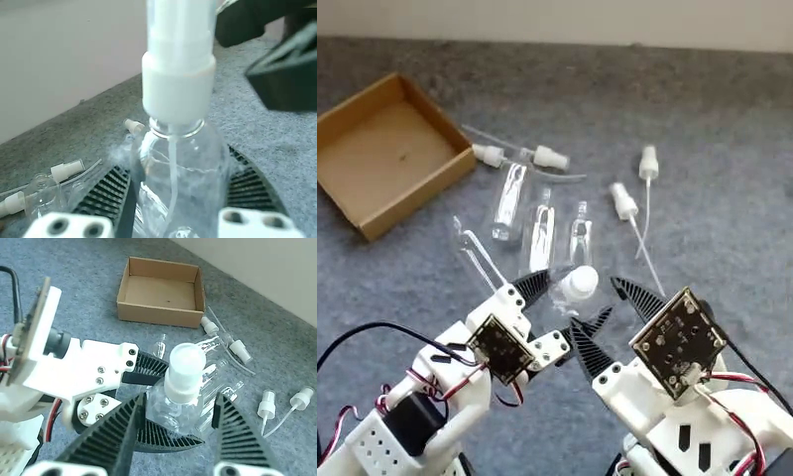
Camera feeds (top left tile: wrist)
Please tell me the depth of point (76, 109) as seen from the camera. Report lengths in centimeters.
47.6 centimeters
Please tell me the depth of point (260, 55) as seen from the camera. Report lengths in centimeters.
53.2 centimeters
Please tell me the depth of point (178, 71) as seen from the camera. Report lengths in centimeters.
6.7 centimeters
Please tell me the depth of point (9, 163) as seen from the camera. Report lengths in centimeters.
36.2 centimeters
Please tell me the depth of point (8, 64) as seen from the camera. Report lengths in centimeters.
38.8 centimeters
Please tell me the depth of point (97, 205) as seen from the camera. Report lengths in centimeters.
8.7 centimeters
